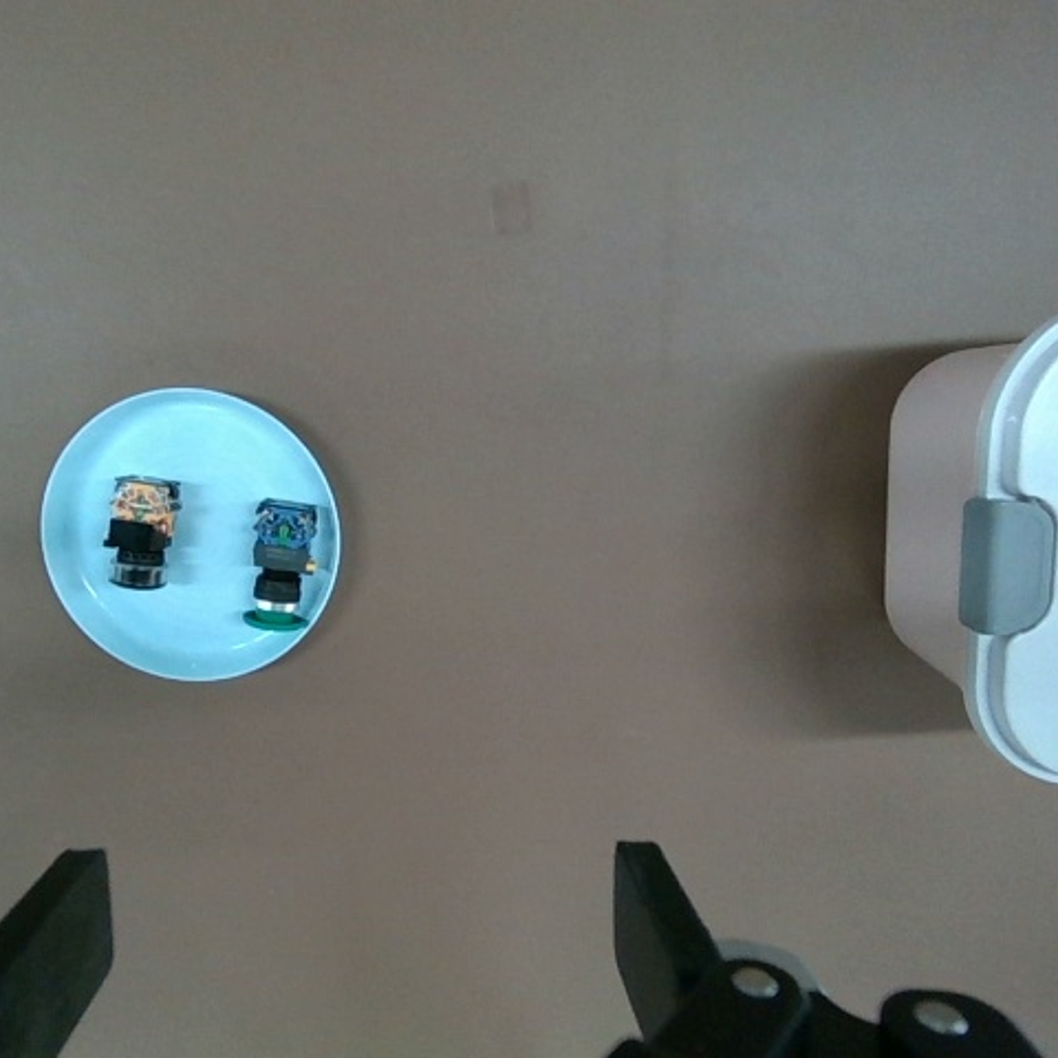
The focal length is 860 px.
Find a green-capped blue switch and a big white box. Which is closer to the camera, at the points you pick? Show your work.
Green-capped blue switch: pixel (285, 563), depth ≈ 51.4 cm
Big white box: pixel (1041, 508), depth ≈ 38.8 cm
Depths: 38.8 < 51.4
Closer: big white box
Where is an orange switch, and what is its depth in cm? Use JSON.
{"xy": [139, 530], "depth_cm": 50.9}
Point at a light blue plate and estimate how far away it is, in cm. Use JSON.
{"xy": [197, 646], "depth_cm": 55.2}
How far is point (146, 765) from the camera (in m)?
0.572
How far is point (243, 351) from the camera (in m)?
0.519
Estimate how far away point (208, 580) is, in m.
0.544
